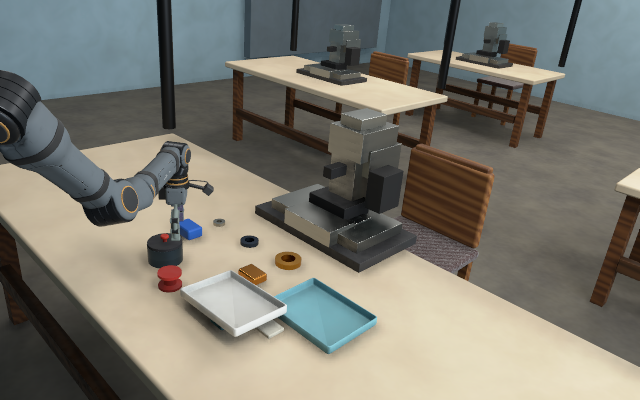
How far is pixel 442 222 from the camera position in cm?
258.6

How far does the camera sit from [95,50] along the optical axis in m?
6.08

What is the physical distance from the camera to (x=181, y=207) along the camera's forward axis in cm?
153.6

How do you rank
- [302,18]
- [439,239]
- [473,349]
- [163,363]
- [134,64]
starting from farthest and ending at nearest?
[302,18]
[134,64]
[439,239]
[473,349]
[163,363]

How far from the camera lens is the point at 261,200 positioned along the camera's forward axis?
7.164 ft

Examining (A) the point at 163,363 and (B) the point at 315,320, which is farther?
(B) the point at 315,320

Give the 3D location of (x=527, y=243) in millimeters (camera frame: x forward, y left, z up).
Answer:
(3646, -1427, -299)

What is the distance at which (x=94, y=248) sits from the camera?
1.75 metres

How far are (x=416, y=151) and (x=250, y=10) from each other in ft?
17.48

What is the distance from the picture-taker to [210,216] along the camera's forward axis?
2.02 m

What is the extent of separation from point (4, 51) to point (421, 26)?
6373 mm

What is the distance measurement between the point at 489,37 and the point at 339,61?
2.28 m

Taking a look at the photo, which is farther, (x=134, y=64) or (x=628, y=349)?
(x=134, y=64)

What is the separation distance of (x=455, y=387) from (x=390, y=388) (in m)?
0.16

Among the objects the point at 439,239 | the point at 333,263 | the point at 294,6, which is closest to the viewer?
the point at 333,263

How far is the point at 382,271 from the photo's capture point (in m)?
1.76

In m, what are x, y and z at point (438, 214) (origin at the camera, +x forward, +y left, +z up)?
(2.591, -0.579, -0.071)

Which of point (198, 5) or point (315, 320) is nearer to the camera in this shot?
point (315, 320)

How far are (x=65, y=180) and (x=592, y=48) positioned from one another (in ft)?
25.92

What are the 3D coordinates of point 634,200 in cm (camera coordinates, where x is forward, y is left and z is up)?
(274.6, -162.9, -0.3)

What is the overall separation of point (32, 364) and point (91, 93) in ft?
15.21

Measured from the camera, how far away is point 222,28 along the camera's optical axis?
23.538 feet

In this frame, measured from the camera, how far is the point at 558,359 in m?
1.42
